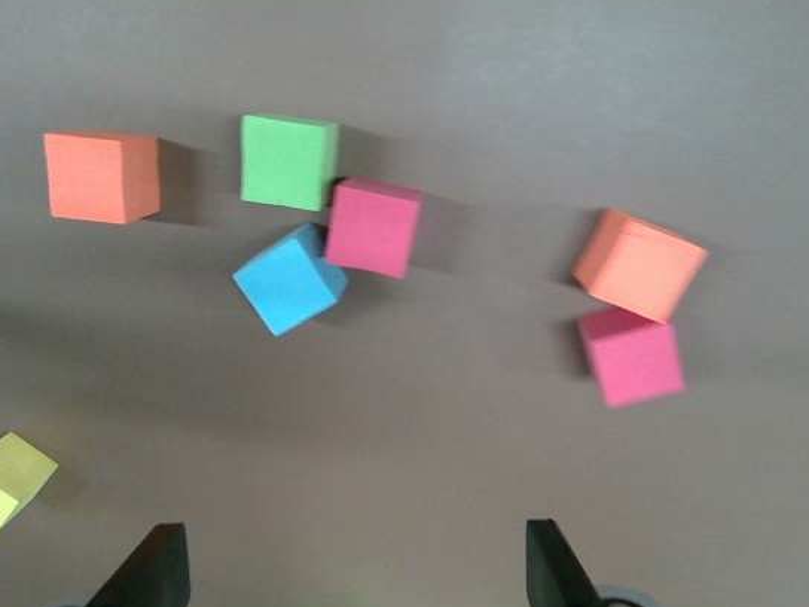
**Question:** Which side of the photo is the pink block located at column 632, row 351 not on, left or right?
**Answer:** left

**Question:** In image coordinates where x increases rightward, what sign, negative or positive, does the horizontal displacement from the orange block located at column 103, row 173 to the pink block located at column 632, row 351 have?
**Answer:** positive

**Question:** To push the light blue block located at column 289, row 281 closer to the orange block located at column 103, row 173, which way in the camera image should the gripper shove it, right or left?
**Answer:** left

